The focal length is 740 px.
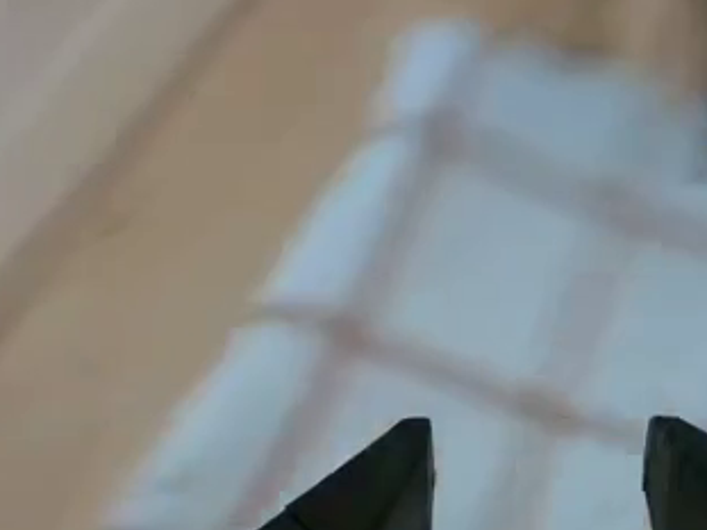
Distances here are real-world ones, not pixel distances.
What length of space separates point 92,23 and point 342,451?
0.646 ft

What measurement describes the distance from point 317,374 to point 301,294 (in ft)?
0.092

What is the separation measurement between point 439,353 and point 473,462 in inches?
1.41

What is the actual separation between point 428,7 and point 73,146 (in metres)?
0.147

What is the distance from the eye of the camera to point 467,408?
0.215m

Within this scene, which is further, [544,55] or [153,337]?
[544,55]

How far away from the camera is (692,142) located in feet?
0.891

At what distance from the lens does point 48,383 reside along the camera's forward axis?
22.3cm

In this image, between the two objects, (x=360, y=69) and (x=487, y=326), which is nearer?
(x=487, y=326)

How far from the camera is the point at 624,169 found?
265 mm

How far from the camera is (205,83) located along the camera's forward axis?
28.7 centimetres

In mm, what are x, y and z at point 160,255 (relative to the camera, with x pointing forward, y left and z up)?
(246, 61, 2)

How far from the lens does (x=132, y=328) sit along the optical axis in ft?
0.761

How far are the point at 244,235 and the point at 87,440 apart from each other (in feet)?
0.260

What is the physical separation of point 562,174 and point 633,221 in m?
0.031

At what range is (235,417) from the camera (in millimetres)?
215

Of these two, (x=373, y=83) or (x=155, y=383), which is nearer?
(x=155, y=383)

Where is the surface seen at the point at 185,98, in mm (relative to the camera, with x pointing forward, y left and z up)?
(283, 60, 59)

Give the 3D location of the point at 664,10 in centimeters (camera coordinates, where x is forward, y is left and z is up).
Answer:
(31.2, -13.5, 11.0)

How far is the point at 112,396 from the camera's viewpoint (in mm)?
220

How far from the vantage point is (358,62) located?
29.2 cm
